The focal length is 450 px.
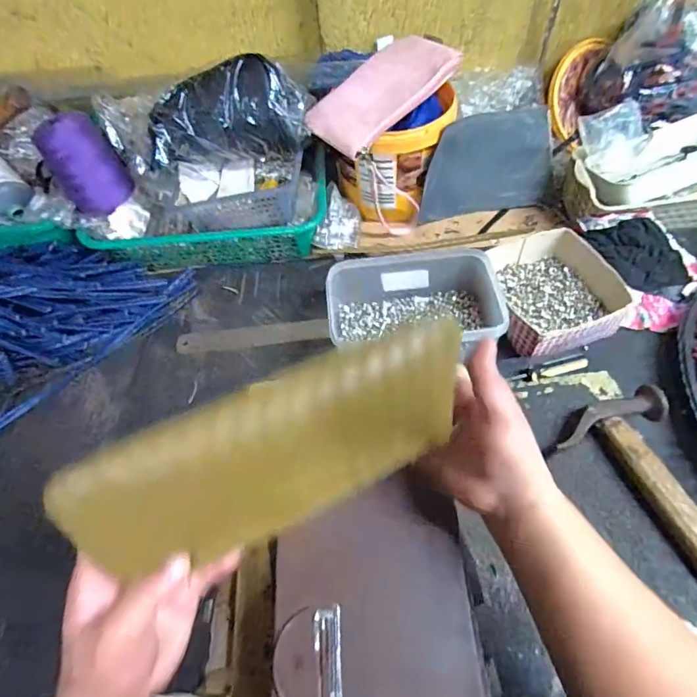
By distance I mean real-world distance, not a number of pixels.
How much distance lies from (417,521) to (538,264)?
15.86 inches

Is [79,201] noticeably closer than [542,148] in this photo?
Yes

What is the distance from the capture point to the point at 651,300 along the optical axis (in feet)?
1.850

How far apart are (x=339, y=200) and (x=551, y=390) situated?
14.90 inches

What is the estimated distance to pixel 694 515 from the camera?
15.47 inches

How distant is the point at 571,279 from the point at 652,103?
32.1cm

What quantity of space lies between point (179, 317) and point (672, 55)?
2.535ft

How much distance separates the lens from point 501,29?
0.672 metres

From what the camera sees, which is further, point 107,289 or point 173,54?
point 173,54

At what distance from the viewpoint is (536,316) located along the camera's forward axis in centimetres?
55.2

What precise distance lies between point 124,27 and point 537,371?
78.0cm

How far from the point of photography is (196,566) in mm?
255

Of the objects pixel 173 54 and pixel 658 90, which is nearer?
pixel 658 90

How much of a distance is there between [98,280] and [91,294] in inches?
1.18

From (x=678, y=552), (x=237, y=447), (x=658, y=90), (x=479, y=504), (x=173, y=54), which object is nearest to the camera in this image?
(x=237, y=447)

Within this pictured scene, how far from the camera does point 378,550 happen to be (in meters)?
0.337

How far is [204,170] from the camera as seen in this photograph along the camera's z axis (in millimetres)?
623

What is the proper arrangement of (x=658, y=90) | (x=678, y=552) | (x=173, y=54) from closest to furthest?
1. (x=678, y=552)
2. (x=658, y=90)
3. (x=173, y=54)

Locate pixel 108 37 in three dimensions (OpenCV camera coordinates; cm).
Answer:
(-37.0, -48.1, 69.6)

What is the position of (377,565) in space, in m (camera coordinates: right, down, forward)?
(0.022, 0.160, 0.332)

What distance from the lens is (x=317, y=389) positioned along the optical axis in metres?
0.210

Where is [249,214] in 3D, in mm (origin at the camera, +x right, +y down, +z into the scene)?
(-133, -181, 605)

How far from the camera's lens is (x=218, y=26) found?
68.5cm
